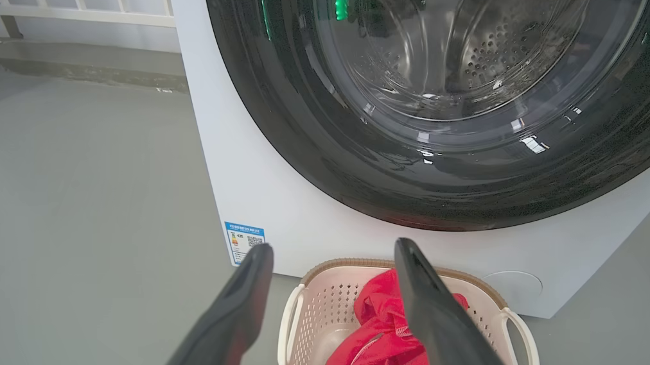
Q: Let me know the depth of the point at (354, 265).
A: 444 millimeters
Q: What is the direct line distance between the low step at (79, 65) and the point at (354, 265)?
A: 1207 millimeters
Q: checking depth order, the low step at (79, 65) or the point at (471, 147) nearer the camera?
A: the point at (471, 147)
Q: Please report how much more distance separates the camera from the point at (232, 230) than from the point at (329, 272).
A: 71 millimeters
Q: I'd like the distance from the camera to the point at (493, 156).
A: 335 millimeters
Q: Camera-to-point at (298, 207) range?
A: 449 millimeters
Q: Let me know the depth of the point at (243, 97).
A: 337 millimeters
